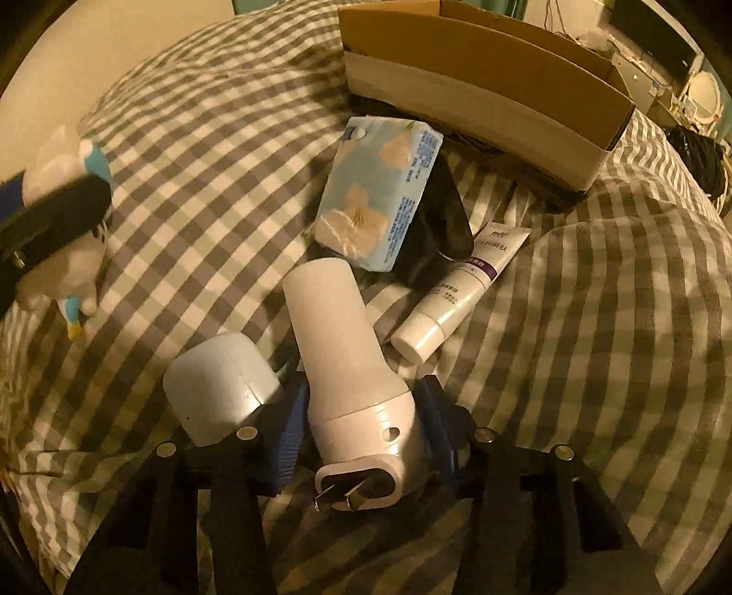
### Which way, up or down in the image, would the box seen at column 480, row 78 have to slide to end up at the blue tissue pack?
down

### Does the white tube measure narrower than 1 centimetre?
nope

### To get the box seen at column 480, row 78 onto the white tube, is the required image direction down or up?
down

### camera fixed. does the box seen at column 480, row 78 move left or right to get centred horizontally?
left

